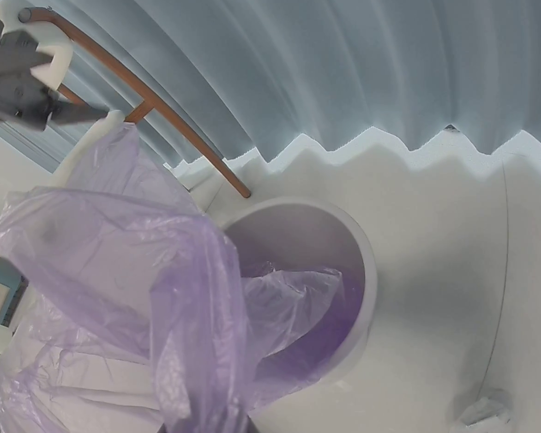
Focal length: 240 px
1. Find the real distance, not the image one, between pixel (x=7, y=167) and pixel (x=398, y=386). Answer in cm. Leave out the unit.
443.1
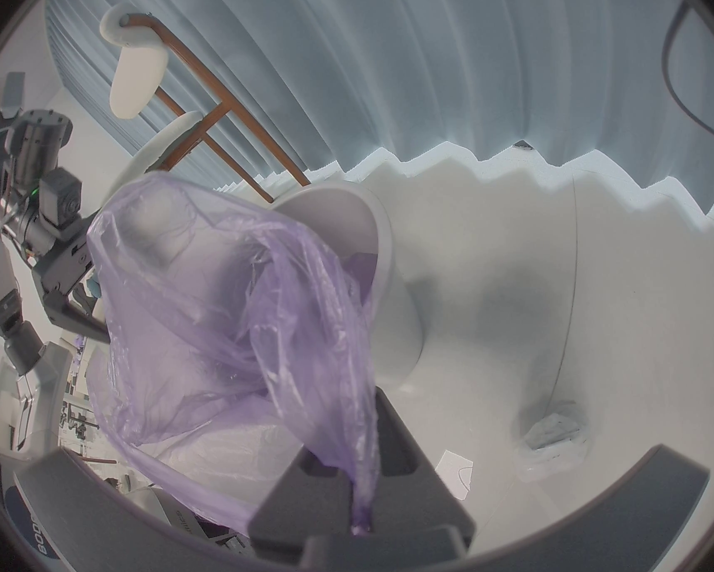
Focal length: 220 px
2. Find the real distance, not the image one, between pixel (x=507, y=151) and pixel (x=534, y=283). Answer in cm. Leave out the unit.
34.3
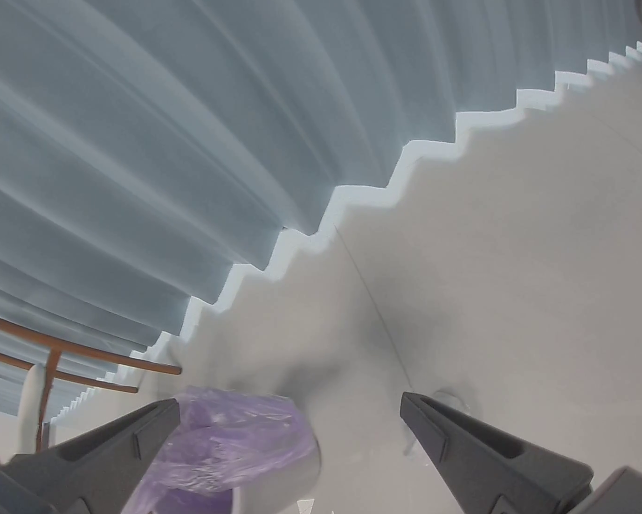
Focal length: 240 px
3. Find the real distance, not the image one, between pixel (x=266, y=346) and pixel (x=112, y=316). Answer in cm. Leave out the unit.
56.1
